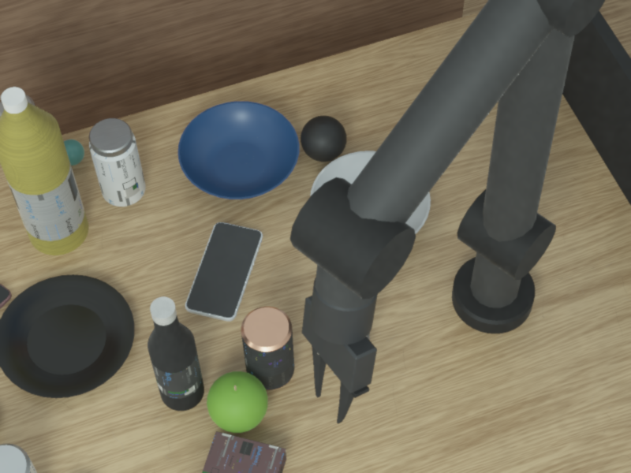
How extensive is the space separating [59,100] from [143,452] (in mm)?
742

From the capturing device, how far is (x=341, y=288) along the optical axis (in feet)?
4.193

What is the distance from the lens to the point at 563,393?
169.2cm

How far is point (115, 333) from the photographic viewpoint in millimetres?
1739

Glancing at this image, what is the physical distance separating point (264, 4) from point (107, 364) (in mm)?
734

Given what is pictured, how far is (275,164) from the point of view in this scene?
6.210 ft

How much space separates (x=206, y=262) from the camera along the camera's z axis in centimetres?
180.0

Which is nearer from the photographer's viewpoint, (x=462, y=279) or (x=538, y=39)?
(x=538, y=39)

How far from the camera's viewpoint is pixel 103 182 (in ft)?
5.954

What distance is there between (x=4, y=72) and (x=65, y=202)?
412 millimetres

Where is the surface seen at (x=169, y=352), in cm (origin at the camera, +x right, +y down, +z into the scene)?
(-18.1, 14.4, 155.6)

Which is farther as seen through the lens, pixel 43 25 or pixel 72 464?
pixel 43 25

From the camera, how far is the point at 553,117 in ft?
4.492

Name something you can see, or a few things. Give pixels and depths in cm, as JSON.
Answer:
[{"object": "can", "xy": [268, 346], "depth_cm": 159.9}, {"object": "ball", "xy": [74, 151], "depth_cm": 187.6}]

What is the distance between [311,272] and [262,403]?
245 millimetres

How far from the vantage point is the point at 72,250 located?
71.71 inches

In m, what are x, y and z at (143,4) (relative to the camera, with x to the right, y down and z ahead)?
(-0.278, -0.375, 2.029)

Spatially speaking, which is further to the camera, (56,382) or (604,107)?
(604,107)
